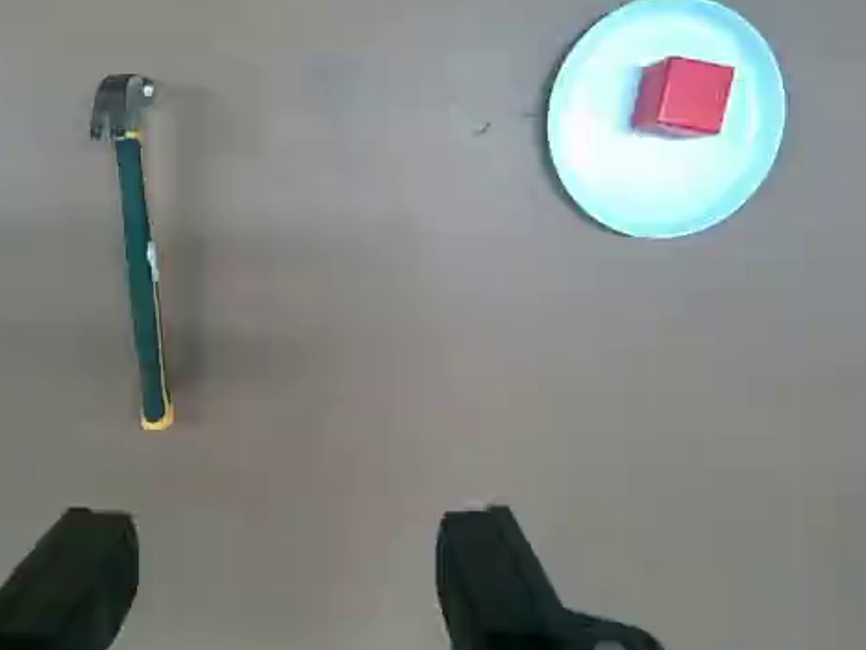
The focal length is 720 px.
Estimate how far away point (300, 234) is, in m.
0.586
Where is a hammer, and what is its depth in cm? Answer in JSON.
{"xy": [147, 278], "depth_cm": 55.2}
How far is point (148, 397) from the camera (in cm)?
58.3
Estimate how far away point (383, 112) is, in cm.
57.0
